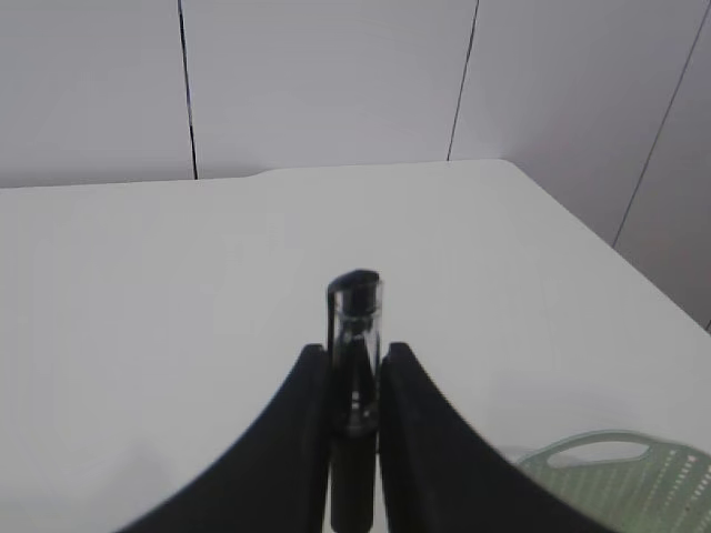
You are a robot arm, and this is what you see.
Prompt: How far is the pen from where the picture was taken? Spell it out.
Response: One hundred nine millimetres

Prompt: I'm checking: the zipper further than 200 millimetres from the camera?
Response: No zipper in this image

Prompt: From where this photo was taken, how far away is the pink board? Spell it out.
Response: Not visible

